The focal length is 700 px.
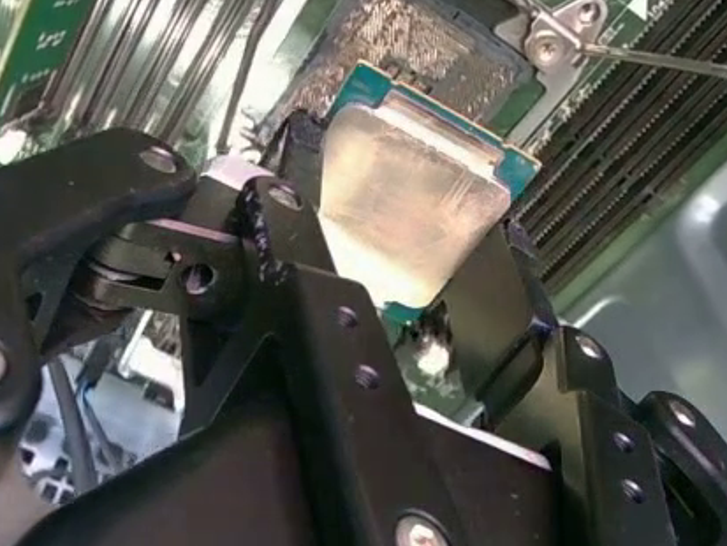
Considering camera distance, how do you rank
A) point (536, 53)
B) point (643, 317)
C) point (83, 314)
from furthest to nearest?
point (643, 317)
point (536, 53)
point (83, 314)

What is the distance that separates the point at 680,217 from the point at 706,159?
0.019m

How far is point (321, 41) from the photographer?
0.574 ft

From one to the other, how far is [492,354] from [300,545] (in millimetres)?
73

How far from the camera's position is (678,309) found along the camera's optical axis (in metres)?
0.194

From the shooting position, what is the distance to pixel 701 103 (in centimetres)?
18.6

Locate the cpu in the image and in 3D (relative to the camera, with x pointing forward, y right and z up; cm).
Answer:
(412,187), at (14.5, 1.0, 1.8)

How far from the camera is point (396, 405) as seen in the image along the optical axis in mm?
78

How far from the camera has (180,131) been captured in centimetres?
19.2

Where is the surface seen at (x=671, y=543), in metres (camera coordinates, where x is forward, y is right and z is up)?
(0.082, 0.036, -0.031)

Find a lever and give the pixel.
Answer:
(706, 67)

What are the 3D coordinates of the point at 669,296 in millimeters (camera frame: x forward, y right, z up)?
(199, 87, -7)

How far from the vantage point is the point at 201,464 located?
0.067m

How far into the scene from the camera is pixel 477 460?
0.287 ft

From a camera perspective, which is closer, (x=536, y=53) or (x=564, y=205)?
(x=536, y=53)

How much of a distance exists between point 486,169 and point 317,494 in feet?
0.301

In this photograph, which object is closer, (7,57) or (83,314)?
(83,314)

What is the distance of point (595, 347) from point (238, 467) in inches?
2.97

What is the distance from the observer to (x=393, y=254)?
0.151 m
